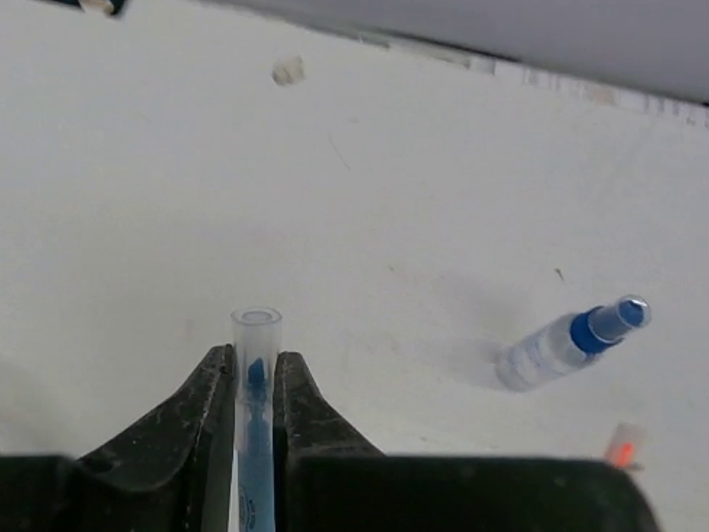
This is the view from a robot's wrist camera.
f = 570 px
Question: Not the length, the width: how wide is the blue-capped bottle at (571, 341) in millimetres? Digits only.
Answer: 30

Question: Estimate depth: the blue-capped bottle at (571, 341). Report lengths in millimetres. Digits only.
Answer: 307

